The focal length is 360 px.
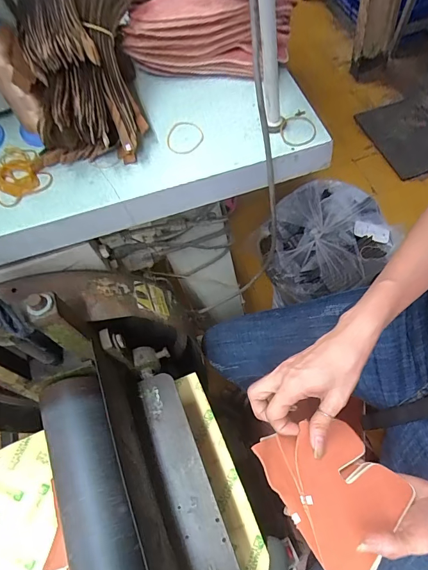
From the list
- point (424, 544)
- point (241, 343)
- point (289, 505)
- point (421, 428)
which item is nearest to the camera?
point (424, 544)

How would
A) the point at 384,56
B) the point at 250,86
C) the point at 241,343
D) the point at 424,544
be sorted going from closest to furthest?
the point at 424,544
the point at 250,86
the point at 241,343
the point at 384,56

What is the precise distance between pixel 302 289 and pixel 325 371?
66.5cm

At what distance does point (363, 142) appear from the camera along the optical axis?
1583mm

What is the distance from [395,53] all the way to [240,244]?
1421 mm

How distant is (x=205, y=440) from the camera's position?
518 mm

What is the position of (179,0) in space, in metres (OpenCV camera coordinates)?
(-0.032, -0.362, 0.584)

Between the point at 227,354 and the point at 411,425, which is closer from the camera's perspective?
the point at 411,425

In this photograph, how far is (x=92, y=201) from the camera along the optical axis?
45.5 centimetres

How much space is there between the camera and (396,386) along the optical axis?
0.42 m

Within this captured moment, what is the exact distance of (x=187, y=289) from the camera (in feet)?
2.54

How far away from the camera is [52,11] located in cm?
44.4

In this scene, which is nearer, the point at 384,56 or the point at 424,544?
the point at 424,544

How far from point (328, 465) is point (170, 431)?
0.22m

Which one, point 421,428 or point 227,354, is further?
point 227,354

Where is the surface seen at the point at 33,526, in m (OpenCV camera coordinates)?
(-0.251, 0.347, 0.499)

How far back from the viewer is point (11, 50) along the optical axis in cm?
45.8

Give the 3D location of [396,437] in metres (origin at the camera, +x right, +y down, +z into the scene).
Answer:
(0.239, 0.200, 0.406)

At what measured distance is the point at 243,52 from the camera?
537mm

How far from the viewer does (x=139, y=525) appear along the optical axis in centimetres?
35.0

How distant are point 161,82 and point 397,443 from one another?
572 millimetres

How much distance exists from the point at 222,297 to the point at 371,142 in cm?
117.4

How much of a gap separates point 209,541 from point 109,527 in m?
0.12
